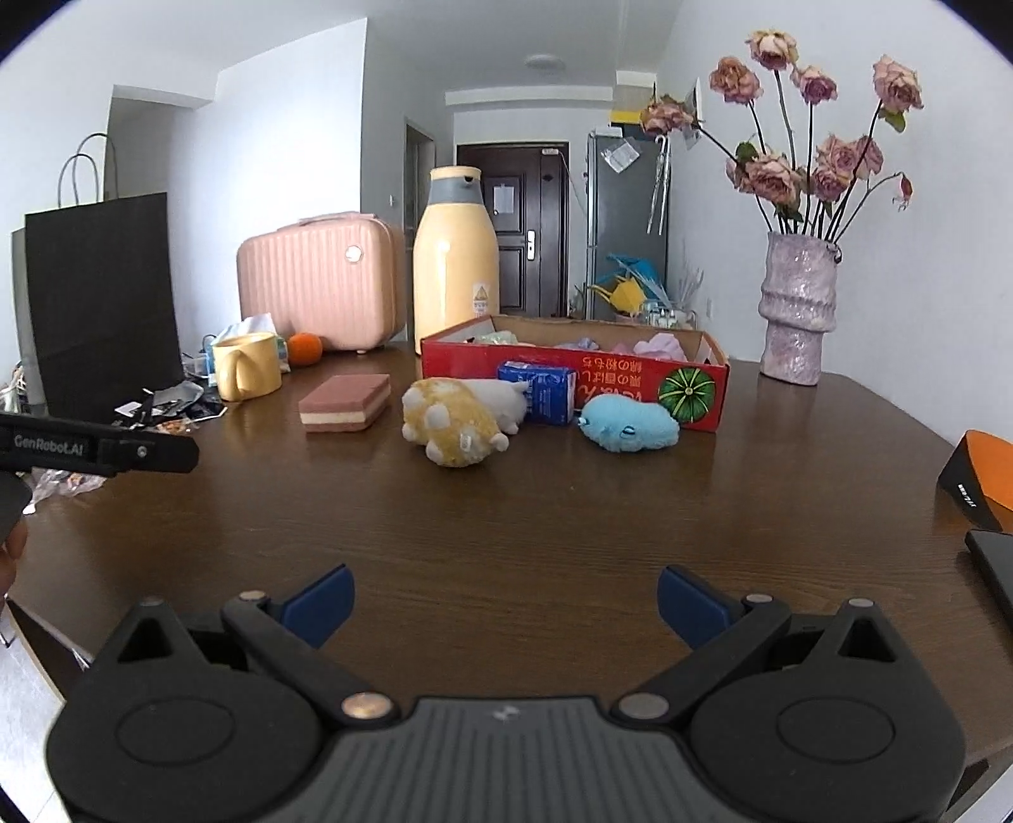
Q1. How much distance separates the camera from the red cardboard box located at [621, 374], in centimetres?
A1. 45.7 centimetres

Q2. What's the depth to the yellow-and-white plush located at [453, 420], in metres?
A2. 0.351 metres

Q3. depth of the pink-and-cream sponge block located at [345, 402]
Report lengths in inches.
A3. 17.4 inches

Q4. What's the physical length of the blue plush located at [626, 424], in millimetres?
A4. 92 millimetres

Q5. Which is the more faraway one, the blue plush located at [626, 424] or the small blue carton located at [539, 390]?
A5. the small blue carton

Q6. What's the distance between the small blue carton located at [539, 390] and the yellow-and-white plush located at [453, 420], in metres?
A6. 0.132 metres

